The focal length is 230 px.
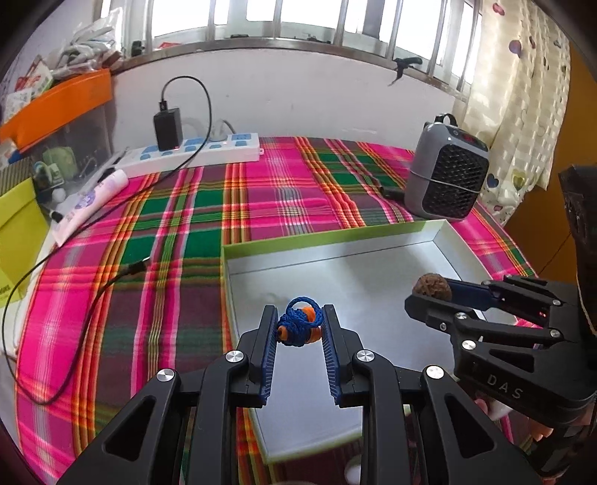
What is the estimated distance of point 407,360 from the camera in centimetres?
15.1

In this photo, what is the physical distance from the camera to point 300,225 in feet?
0.79

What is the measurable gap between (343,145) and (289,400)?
45.1 centimetres

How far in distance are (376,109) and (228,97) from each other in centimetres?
35.2

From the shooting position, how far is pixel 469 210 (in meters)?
0.26

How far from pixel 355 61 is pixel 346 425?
0.61m

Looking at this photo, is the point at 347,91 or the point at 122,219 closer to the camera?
the point at 122,219

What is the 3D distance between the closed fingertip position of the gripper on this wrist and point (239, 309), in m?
0.06

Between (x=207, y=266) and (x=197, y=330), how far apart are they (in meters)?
0.06

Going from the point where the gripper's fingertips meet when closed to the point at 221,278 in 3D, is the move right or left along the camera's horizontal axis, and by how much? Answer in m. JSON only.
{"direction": "left", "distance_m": 0.065}

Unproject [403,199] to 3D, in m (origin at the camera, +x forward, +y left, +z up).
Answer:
(0.303, -0.152, 0.080)

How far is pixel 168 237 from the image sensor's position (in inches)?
8.31

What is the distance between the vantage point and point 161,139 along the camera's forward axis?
0.937 ft

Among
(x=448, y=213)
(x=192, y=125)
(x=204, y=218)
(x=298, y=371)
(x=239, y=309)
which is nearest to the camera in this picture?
(x=298, y=371)

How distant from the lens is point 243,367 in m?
0.07

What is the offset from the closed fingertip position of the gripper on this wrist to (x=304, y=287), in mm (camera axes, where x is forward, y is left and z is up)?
(57, -5, 7)

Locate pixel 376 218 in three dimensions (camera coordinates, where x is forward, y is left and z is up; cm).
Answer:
(26.7, -9.5, 4.4)

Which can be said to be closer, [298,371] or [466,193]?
[298,371]

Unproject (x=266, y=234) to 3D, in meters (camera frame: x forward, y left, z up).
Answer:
(0.226, 0.032, 0.019)

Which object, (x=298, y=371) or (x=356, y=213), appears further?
(x=356, y=213)

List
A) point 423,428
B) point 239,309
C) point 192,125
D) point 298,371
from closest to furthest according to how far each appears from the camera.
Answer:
point 423,428, point 298,371, point 239,309, point 192,125

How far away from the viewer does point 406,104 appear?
1.507ft

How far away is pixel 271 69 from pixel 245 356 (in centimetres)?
51.4

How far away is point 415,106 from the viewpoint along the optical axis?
465 mm

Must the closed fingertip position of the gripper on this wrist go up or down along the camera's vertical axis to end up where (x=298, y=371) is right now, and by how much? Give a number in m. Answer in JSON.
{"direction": "down", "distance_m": 0.045}

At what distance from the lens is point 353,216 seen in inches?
10.41

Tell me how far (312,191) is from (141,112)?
439 mm
